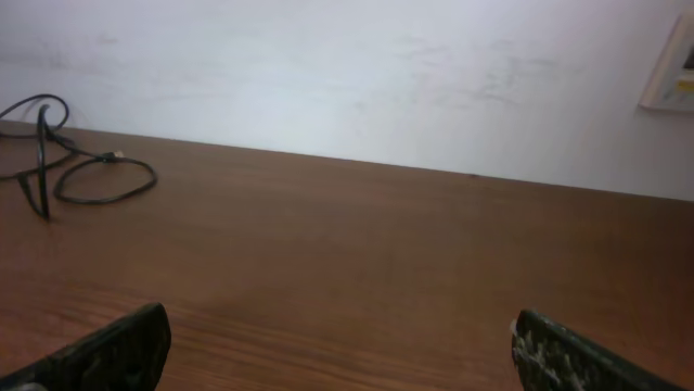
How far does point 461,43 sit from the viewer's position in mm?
519

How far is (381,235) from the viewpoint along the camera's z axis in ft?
1.428

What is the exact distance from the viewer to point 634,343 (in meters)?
0.310

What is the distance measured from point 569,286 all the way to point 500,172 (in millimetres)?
268

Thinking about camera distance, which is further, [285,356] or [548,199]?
[548,199]

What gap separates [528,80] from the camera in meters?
0.526

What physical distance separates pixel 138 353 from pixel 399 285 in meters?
0.303

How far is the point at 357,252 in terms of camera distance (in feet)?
1.319

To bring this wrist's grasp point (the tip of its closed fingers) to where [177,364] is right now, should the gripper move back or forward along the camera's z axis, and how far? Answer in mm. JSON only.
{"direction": "forward", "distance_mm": 174}

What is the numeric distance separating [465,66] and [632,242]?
32.8 cm

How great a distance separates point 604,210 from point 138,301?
61.5 cm

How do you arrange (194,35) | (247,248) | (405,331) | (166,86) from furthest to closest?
(166,86) > (194,35) > (247,248) > (405,331)

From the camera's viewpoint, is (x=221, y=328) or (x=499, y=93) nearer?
(x=221, y=328)

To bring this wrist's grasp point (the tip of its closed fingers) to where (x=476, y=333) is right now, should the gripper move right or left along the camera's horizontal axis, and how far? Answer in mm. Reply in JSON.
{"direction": "right", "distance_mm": 118}

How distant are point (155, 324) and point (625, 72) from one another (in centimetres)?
64.3

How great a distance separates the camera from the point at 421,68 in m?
0.546

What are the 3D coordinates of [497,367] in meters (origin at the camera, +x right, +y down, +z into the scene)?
(0.124, 0.139, 0.282)

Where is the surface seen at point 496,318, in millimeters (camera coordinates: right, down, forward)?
(142, 115, 327)

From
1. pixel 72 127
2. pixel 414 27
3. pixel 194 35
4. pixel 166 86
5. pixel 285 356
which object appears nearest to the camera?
pixel 285 356

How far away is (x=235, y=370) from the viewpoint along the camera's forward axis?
0.267m

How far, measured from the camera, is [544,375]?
82 millimetres

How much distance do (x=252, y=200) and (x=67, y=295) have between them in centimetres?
22.8

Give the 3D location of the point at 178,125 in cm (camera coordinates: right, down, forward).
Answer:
(-31.6, -13.3, 66.9)

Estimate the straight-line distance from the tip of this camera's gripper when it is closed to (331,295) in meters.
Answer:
0.255

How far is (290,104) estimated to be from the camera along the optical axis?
24.03 inches

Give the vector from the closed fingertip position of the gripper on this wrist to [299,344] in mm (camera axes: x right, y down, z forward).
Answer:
(-36, 89, 197)
